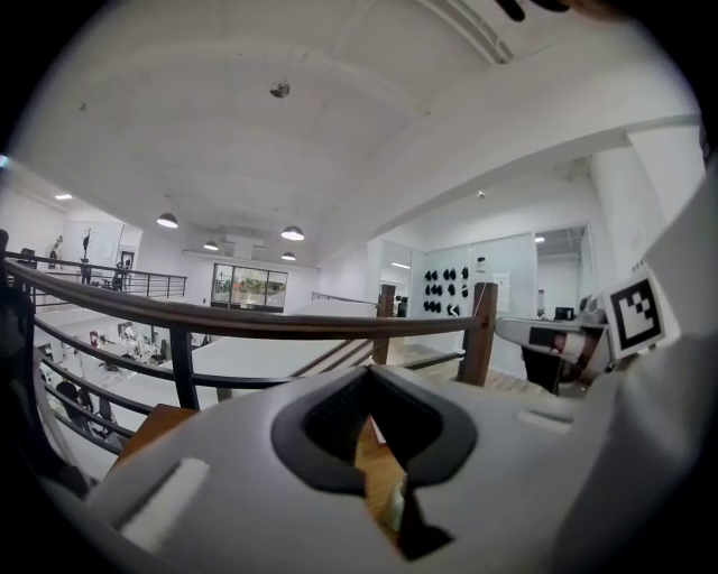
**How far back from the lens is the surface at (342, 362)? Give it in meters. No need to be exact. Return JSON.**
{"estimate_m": 2.0}

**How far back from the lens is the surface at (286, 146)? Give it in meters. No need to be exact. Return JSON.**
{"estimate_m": 2.3}

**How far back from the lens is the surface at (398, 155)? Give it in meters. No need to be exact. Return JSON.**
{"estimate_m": 2.1}

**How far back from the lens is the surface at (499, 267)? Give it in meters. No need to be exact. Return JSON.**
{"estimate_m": 2.5}

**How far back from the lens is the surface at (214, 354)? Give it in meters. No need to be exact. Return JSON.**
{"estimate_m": 1.3}

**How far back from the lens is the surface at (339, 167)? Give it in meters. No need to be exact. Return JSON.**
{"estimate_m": 2.9}

